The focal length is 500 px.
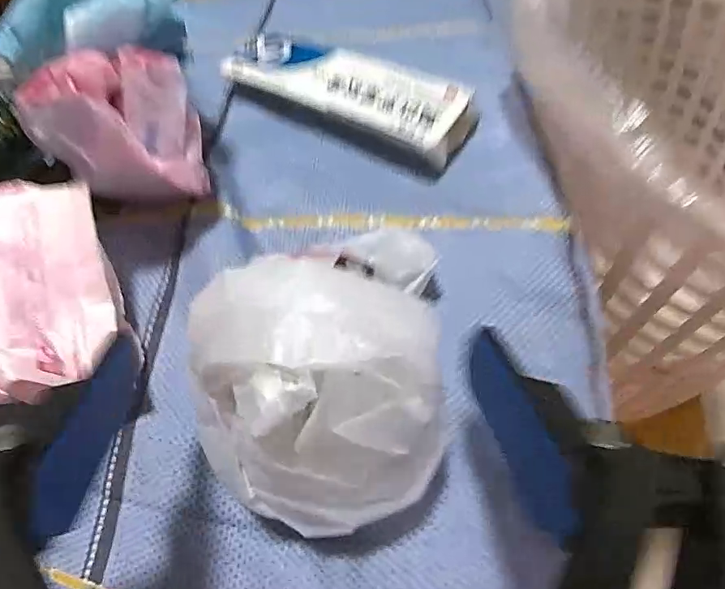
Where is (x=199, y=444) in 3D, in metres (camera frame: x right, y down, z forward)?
(-0.051, 0.050, 0.152)

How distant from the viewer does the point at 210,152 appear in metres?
0.226

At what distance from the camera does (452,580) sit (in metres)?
0.121

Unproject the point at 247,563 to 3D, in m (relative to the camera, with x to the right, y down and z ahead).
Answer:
(-0.031, 0.081, 0.130)

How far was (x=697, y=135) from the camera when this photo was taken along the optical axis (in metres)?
0.330

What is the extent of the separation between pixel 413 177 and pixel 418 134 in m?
0.019

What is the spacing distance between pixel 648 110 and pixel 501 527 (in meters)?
0.359

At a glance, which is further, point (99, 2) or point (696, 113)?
point (696, 113)

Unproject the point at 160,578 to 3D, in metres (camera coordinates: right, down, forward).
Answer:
(-0.057, 0.090, 0.127)

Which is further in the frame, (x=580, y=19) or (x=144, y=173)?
(x=580, y=19)

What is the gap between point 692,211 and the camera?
138mm

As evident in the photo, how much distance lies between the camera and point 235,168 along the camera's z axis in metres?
0.220

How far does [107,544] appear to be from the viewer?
132 millimetres

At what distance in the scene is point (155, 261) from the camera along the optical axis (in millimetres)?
193

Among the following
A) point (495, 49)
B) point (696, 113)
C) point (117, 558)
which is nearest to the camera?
point (117, 558)

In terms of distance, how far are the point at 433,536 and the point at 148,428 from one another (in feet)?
0.320

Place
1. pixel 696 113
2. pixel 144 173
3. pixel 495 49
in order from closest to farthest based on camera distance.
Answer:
1. pixel 144 173
2. pixel 495 49
3. pixel 696 113

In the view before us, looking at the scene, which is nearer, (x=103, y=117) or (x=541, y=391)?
(x=541, y=391)

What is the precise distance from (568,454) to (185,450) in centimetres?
11.9

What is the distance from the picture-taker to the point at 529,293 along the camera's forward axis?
6.95 inches

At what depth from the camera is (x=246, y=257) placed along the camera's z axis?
190mm

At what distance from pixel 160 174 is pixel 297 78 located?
0.319 ft

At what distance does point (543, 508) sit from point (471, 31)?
280 mm
